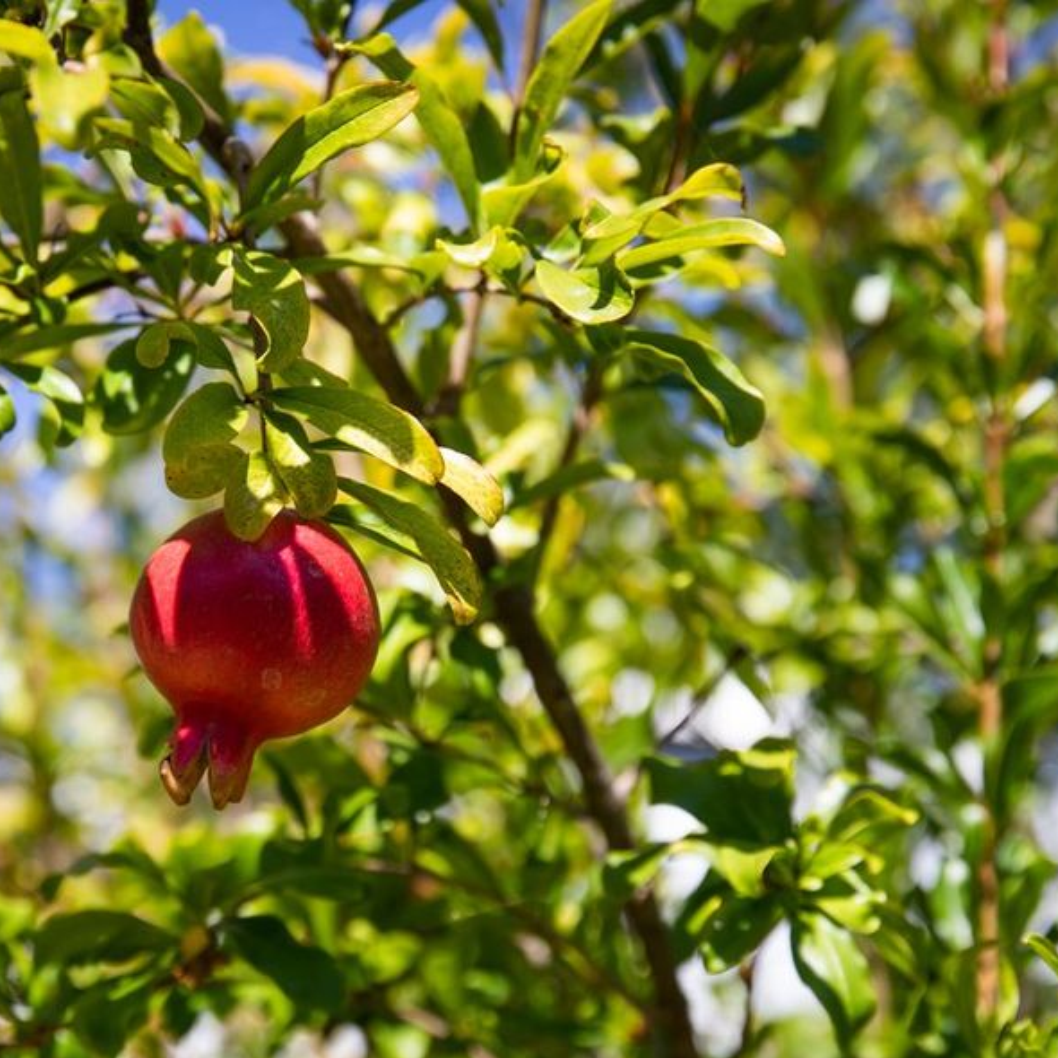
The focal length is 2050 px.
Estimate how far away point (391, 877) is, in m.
0.747
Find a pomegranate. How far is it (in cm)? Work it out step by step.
Pixel: (250, 641)
Edges: (171, 798), (311, 520)
Span in pixels = sqrt((311 - 171)**2 + (798 - 520)**2) = 311 px
Actual span ~ 8.5 cm
Distance = focal length * actual span / span in pixels = 2050 * 8.5 / 311 = 56.0 cm
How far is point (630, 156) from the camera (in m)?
0.762
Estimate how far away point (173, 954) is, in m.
0.713
